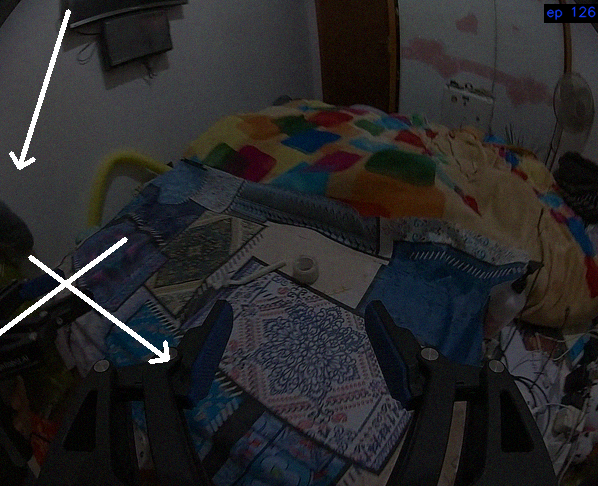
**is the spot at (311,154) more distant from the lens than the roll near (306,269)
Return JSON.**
{"value": true}

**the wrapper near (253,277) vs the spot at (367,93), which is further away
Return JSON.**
{"value": "spot at (367,93)"}

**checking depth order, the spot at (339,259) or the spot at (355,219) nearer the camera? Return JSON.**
{"value": "spot at (339,259)"}

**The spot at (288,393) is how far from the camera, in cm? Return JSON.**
{"value_cm": 24.7}

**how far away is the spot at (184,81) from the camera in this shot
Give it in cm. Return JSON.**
{"value_cm": 112.4}

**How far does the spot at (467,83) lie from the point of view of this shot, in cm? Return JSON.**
{"value_cm": 110.6}

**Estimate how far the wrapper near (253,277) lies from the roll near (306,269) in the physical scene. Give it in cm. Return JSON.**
{"value_cm": 8.3}

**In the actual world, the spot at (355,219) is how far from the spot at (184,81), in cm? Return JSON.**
{"value_cm": 139.5}

